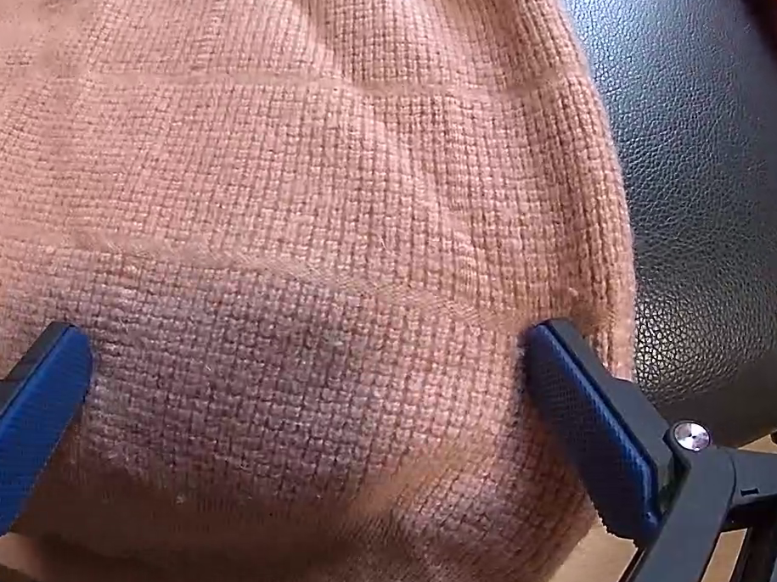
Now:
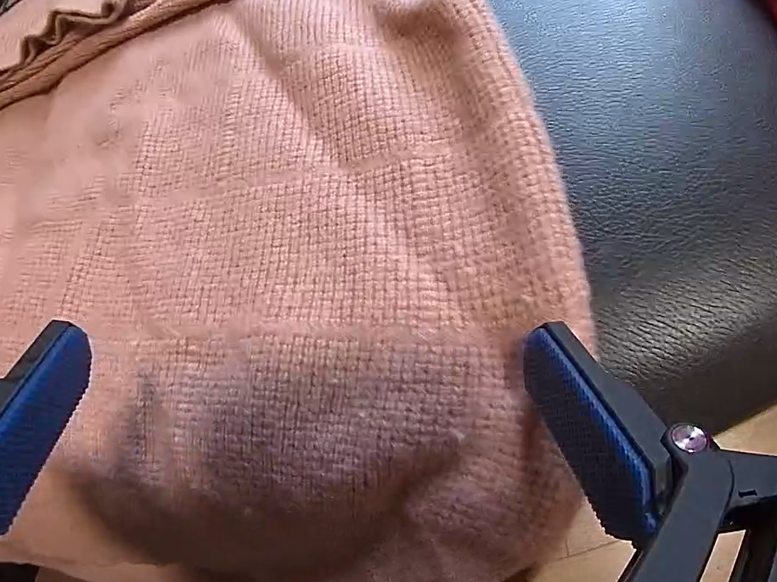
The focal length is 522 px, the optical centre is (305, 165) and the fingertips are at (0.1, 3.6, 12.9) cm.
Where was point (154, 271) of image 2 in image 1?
[91, 162]
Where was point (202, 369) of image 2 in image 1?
[142, 299]
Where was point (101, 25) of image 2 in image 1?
out of view
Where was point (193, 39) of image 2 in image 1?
out of view
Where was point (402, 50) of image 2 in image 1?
out of view
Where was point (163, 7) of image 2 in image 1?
out of view
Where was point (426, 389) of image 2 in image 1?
[460, 373]
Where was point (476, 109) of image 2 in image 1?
[529, 63]
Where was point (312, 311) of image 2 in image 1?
[311, 251]
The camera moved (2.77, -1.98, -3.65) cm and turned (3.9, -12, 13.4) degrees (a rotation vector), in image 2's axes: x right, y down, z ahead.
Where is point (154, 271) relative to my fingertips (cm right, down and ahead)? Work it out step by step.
Same point in image 1: (91, 162)
Lens distortion: small
Without the rotation = (91, 162) rotated by (-3.9, 12, -13.4) degrees = (217, 231)
Shift in x = 217 − 154 = 63 px
Pixels from centre = 217 − 305 = -88 px
Depth = (focal length × move right − pixels from centre × move ahead) ÷ shift = (522 × 2.77 − (-88) × (-3.65)) ÷ 63 = (1445.94 − 321.2) ÷ 63 = 1124.74 ÷ 63 = 17.9 cm
Right of the camera ≈ -5.4 cm
Down from the camera ≈ 3.8 cm
From the fingertips = (right, down, depth) − fingertips = (-5.4, 3.8, 17.9) − (0.1, 3.6, 12.9) = (-5.5, 0.2, 5.0) cm
Between the fingers? no
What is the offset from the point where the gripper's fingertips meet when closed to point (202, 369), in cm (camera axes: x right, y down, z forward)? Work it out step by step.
Same point in image 1: (142, 299)
Lens distortion: large, but it mostly cancels out here
Without the rotation = (142, 299) rotated by (-3.9, 12, -13.4) degrees = (292, 353)
Shift in x = 292 − 202 = 90 px
Pixels from centre = 292 − 305 = -13 px
Depth = (focal length × move right − pixels from centre × move ahead) ÷ shift = (522 × 2.77 − (-13) × (-3.65)) ÷ 90 = (1445.94 − 47.45) ÷ 90 = 1398.49 ÷ 90 = 15.5 cm
Right of the camera ≈ -3.3 cm
Down from the camera ≈ 6.5 cm
From the fingertips = (right, down, depth) − fingertips = (-3.3, 6.5, 15.5) − (0.1, 3.6, 12.9) = (-3.4, 2.9, 2.6) cm
Between the fingers? no
